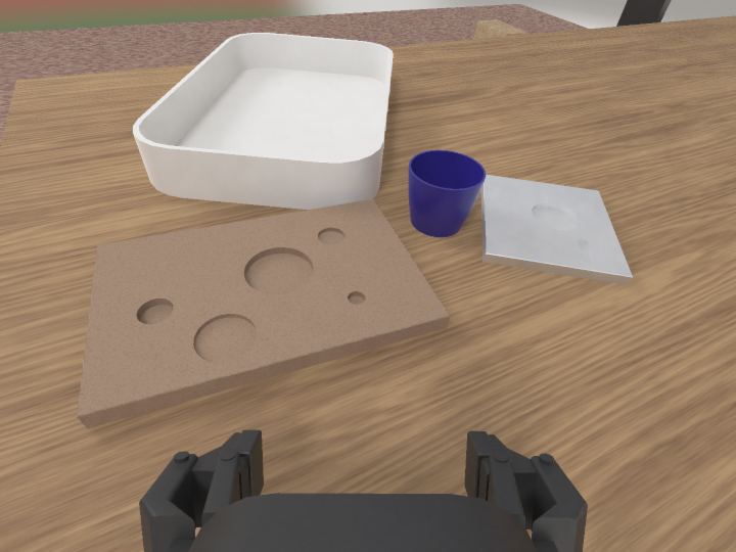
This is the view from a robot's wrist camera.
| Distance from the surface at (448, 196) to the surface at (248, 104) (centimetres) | 28.8 centimetres |
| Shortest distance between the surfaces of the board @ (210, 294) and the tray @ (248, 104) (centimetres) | 0.7 centimetres |
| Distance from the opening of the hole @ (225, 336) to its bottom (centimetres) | 0.3 centimetres |
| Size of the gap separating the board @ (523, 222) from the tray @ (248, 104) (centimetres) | 8.7 centimetres |
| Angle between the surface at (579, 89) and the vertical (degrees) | 90 degrees |
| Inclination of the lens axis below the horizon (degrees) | 45 degrees |
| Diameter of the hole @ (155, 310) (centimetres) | 1.9 centimetres |
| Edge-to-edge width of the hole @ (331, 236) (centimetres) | 1.9 centimetres |
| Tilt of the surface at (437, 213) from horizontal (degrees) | 81 degrees |
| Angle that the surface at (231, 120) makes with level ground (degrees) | 0 degrees |
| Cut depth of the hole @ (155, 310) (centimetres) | 0.5 centimetres |
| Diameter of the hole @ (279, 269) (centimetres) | 4.3 centimetres |
